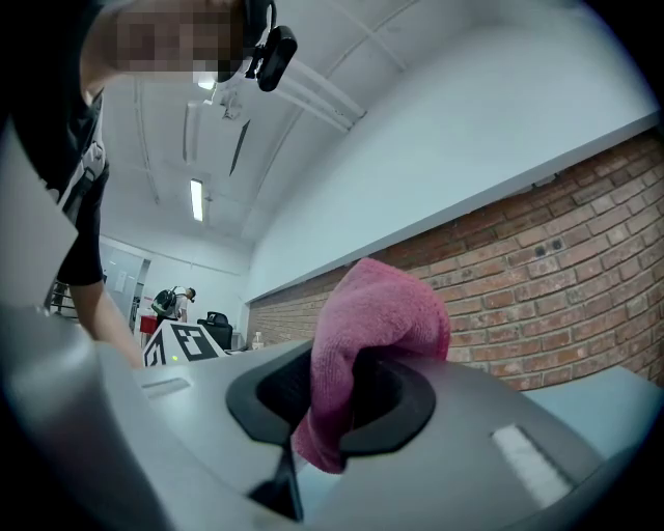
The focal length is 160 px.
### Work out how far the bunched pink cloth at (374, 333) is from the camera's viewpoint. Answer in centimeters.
7.4 cm

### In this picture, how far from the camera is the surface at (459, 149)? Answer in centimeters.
45.2 cm

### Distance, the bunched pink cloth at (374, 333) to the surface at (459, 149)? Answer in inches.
30.9 in

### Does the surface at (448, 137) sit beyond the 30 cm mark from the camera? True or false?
True

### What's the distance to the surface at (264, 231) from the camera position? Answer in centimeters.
333.6 cm

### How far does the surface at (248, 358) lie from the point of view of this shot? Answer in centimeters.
6.2 cm

